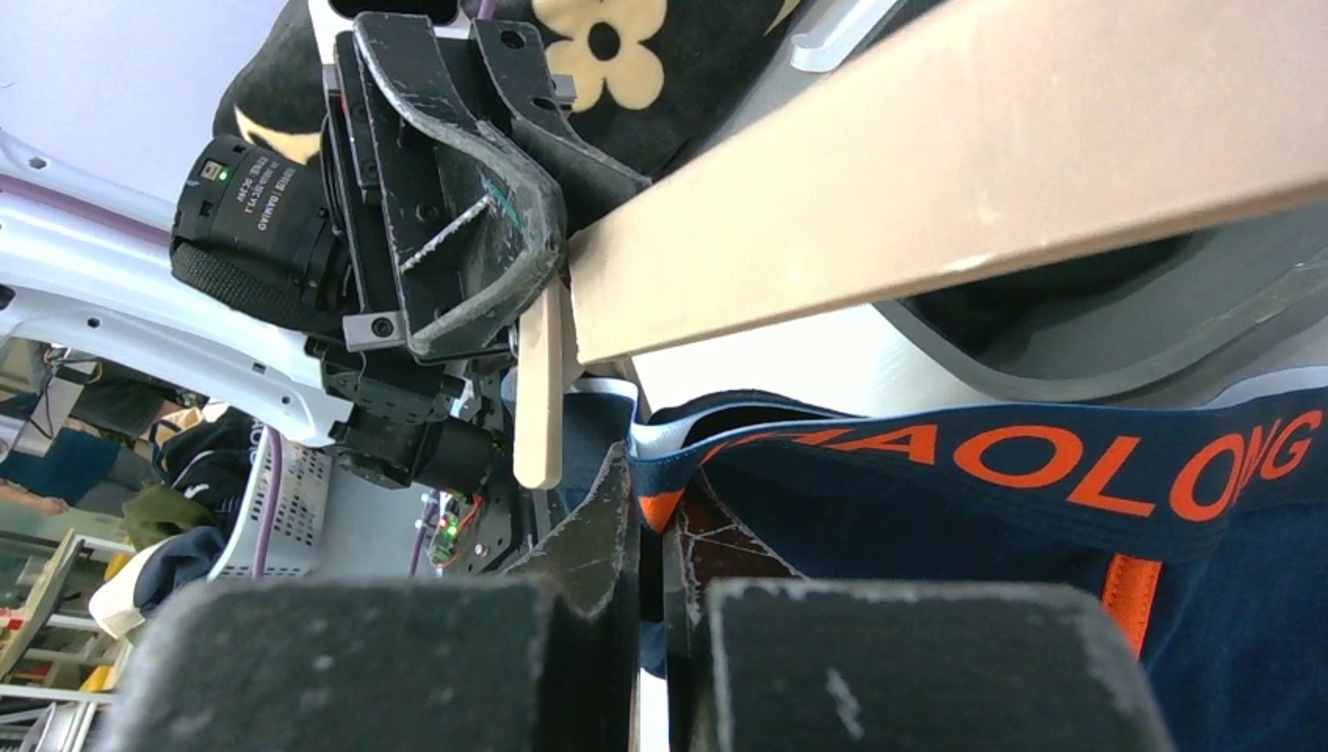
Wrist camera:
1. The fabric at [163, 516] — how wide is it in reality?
The fabric at [163, 516]: about 7.7 cm.
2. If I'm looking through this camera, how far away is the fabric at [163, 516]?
Its depth is about 72.6 cm.
